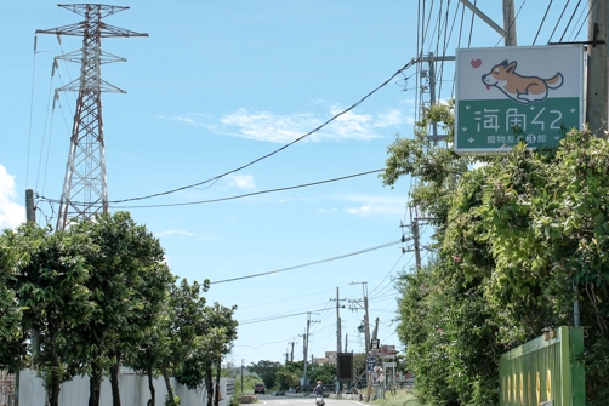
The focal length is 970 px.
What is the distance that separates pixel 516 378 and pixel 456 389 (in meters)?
5.55

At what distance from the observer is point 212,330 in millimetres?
48561

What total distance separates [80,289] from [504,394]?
1459 cm

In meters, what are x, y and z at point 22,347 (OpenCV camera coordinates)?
(-6.21, 3.19, 22.74)

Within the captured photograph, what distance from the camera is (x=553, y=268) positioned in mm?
7315

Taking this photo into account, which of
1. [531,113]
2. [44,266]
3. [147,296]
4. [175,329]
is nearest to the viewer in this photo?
[531,113]

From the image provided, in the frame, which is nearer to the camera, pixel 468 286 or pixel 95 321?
pixel 468 286

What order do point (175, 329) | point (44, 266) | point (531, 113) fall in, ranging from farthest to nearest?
point (175, 329) → point (44, 266) → point (531, 113)

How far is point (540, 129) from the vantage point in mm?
12296

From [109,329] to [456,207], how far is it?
17825 mm

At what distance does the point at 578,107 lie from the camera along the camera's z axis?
12.1 m

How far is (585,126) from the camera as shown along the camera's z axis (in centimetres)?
845

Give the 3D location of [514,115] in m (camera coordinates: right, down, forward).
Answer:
(2.75, -1.14, 12.49)

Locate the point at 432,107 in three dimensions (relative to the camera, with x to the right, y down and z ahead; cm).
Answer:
(231, -173, 1740)

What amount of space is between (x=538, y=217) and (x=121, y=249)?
2069 cm

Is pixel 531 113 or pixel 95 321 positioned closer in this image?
pixel 531 113

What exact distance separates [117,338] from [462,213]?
1997 cm

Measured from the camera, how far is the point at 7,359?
21918mm

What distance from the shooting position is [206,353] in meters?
46.8

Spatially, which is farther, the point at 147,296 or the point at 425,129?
the point at 147,296

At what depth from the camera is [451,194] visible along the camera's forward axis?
1425 cm

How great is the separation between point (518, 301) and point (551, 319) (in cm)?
35

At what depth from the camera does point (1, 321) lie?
20.1 m
